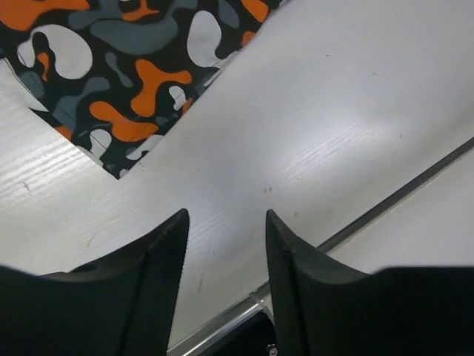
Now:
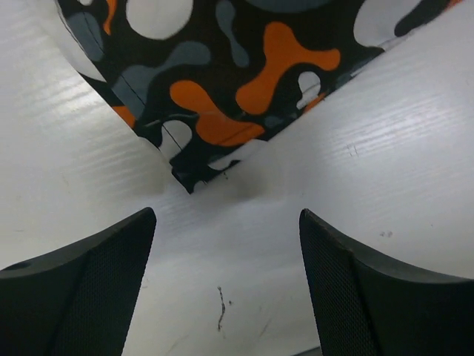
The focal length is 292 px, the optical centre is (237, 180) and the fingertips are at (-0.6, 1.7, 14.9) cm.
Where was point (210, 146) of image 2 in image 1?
[124, 143]
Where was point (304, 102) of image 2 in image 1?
[179, 105]
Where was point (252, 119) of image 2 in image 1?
[147, 119]
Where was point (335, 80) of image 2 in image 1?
[193, 89]
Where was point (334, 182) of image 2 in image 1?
[218, 157]
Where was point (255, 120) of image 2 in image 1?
[149, 120]
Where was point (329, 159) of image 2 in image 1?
[209, 142]
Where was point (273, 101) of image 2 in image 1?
[157, 106]
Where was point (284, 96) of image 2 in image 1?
[163, 103]
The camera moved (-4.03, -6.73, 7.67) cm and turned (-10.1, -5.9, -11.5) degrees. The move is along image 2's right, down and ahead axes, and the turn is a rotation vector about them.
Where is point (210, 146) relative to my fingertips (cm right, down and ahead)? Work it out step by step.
Same point in image 1: (124, 143)
Lens distortion: small
Corrected for the turn = (124, 143) rotated by (10.1, 5.9, 11.5) degrees = (168, 72)
Disparity in y = 72 - 146 = -74 px
Pixels from centre = 72 - 180 = -108 px
Depth = (focal length * move down - pixels from centre * move ahead) / disparity = (292 * (-6.73) - (-108) * 7.67) / (-74) = (-1965.16 - (-828.36)) / (-74) = -1136.8 / (-74) = 15.4 cm
Right of the camera = (x - centre x) * depth / focal length = (210 - 237) * 15.4 / 292 = -1.4 cm
Down from the camera = (y - centre y) * depth / focal length = (146 - 180) * 15.4 / 292 = -1.8 cm
From the fingertips = (right, down, depth) - fingertips = (-1.4, -1.8, 15.4) - (-0.6, 1.7, 14.9) = (-0.8, -3.5, 0.5) cm
Would the fingertips close on that exact spot? no
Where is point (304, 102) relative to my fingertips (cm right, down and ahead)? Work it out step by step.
Same point in image 1: (179, 105)
Lens distortion: small
Corrected for the turn = (179, 105) rotated by (10.1, 5.9, 11.5) degrees = (229, 41)
Disparity in x = 229 - 304 = -75 px
Pixels from centre = 229 - 237 = -8 px
Depth = (focal length * move right - pixels from centre * move ahead) / disparity = (292 * (-4.03) - (-8) * 7.67) / (-75) = (-1176.76 - (-61.36)) / (-75) = -1115.4 / (-75) = 14.9 cm
Right of the camera = (x - centre x) * depth / focal length = (304 - 237) * 14.9 / 292 = 3.4 cm
Down from the camera = (y - centre y) * depth / focal length = (102 - 180) * 14.9 / 292 = -4.0 cm
From the fingertips = (right, down, depth) - fingertips = (3.4, -4.0, 14.9) - (-0.6, 1.7, 14.9) = (4.0, -5.7, 0.0) cm
Would the fingertips close on that exact spot? no
